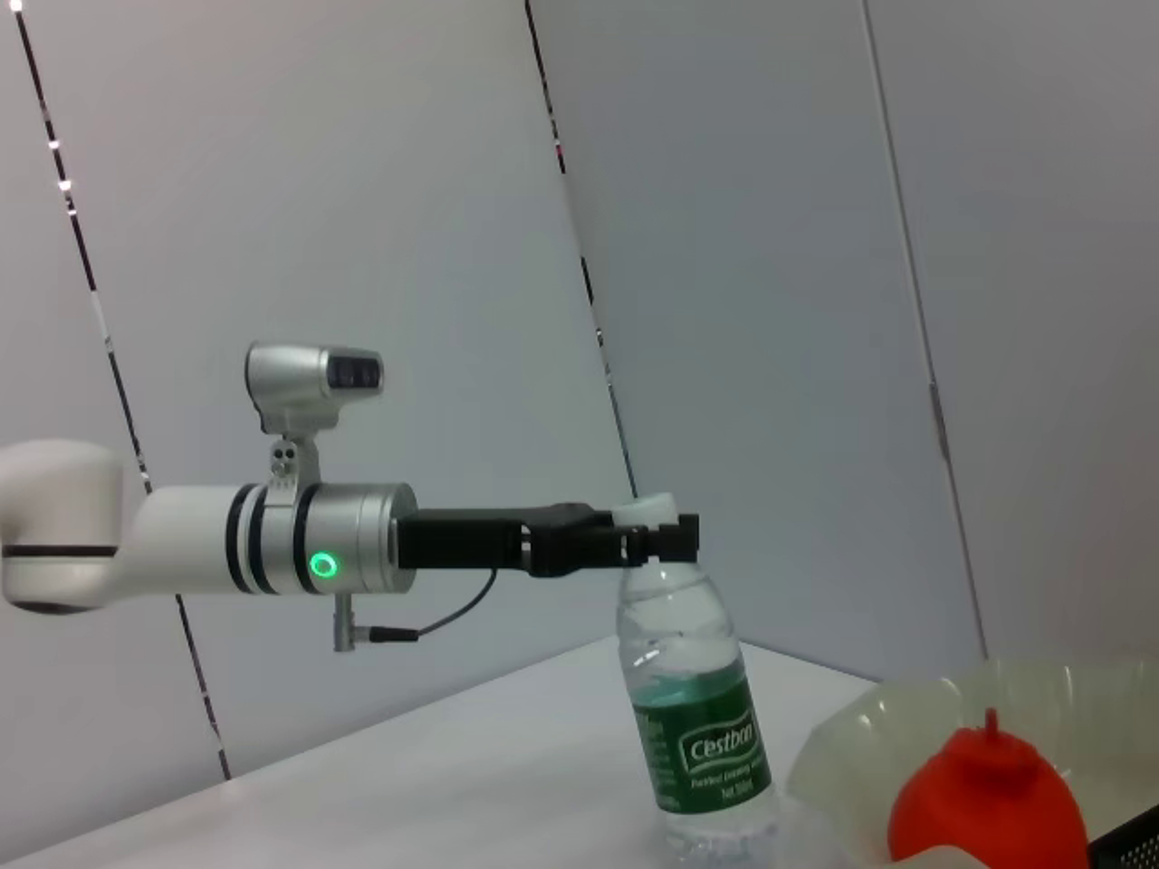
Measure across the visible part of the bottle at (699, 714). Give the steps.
Actual size: about 5.7 cm
Endpoints: (639, 730), (752, 702)
Apparent size = sqrt((752 - 639)^2 + (730 - 702)^2) = 116 px
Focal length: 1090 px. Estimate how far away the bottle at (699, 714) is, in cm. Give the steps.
Distance from the camera = focal length * actual size / apparent size = 1090 * 5.7 / 116 = 53.6 cm
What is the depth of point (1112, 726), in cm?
57.1
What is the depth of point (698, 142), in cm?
80.2
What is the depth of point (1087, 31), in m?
0.517
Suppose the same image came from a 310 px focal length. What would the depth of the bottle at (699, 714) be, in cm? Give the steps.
Distance from the camera = focal length * actual size / apparent size = 310 * 5.7 / 116 = 15.2 cm
